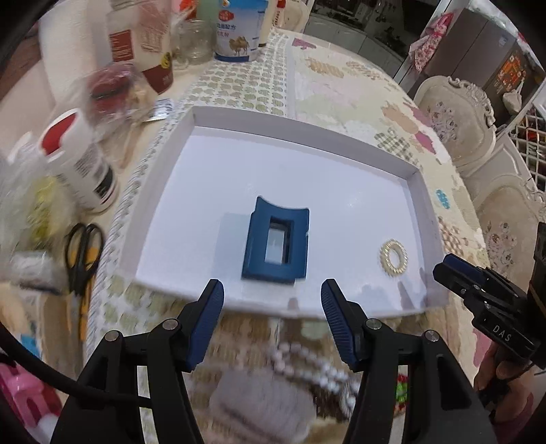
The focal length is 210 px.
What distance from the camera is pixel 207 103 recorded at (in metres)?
0.266

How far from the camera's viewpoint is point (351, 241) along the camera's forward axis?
0.702 ft

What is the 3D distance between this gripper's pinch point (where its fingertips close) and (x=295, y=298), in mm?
59

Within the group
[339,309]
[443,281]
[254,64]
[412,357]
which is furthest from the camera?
[254,64]

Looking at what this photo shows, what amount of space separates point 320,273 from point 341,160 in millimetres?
158

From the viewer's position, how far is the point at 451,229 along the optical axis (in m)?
0.275

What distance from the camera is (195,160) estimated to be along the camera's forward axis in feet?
0.712

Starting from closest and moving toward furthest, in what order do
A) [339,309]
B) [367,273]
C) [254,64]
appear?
[339,309], [367,273], [254,64]

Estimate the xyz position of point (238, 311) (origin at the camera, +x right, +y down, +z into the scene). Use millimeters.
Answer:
(-29, 70, 168)

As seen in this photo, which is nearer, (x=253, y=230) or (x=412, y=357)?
(x=412, y=357)

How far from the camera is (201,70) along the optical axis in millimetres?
312

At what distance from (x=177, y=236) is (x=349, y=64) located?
717 millimetres

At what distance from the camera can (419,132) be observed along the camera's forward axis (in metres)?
0.391

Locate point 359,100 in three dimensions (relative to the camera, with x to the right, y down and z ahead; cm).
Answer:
(18.9, -28.4, 37.0)

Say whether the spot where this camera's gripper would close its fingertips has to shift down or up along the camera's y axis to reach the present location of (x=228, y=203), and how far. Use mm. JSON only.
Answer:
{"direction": "up", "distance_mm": 61}

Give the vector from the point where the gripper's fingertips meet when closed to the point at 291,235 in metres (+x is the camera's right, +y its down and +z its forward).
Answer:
(0.016, -0.030, 0.043)

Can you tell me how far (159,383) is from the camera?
44mm

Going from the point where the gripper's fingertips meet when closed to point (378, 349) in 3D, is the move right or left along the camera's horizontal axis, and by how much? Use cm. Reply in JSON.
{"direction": "right", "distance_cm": 3.8}

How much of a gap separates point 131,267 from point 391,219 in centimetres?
29.2

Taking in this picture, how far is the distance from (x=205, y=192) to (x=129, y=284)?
118mm

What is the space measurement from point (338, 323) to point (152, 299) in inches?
5.96

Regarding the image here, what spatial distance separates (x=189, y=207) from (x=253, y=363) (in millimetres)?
155

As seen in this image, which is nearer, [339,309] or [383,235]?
[339,309]

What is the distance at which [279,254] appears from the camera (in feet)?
0.633

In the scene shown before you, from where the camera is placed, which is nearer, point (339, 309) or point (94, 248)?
point (339, 309)

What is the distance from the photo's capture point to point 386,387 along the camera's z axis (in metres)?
0.042

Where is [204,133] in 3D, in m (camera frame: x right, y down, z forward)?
(-0.087, -0.122, 0.237)
